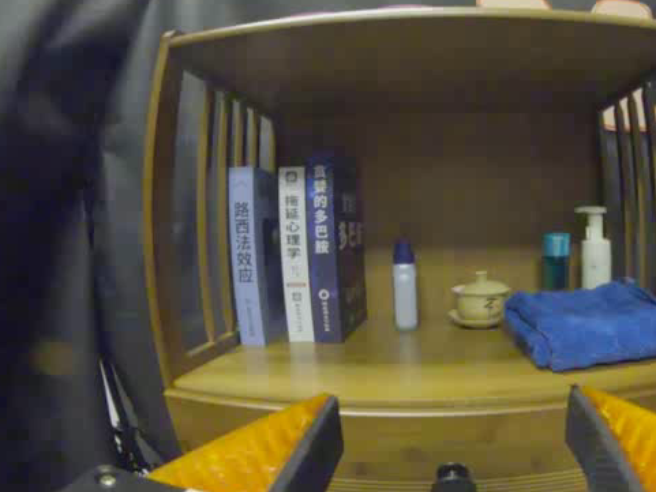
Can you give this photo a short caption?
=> A wooden shelf holds books, bottles, a lidded cup and a blue cloth.
How far away from the viewer does the teal cylindrical container at (554, 262) sit?
=> 562 mm or so.
I'd like the distance from the camera to pixel (476, 235).
=> That's 668 mm.
How much larger is the depth of the dark cap at (405, 254) than that of the drawer at (452, 449)?
=> It's 275 mm farther away.
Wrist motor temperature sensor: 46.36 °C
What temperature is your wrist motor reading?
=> My wrist motor is reading 46.36 °C.
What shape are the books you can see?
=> They are rectangular blocks standing upright.
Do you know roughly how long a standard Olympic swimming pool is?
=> 50 metres
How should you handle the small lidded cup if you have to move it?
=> I should grip it gently and keep it upright so the loose lid doesn't slide off and break.
